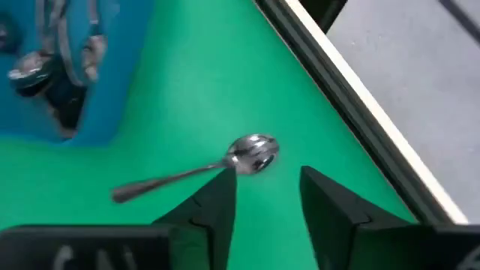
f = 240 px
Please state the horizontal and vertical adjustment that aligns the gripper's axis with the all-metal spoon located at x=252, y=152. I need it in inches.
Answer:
0.1 to the left, then 1.9 down
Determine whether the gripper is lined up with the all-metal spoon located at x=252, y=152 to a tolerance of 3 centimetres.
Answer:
No.
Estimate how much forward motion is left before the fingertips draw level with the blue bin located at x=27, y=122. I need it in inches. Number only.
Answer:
5.6
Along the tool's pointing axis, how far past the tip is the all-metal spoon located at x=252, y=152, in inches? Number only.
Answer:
5.4
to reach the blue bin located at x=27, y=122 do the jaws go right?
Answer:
No.
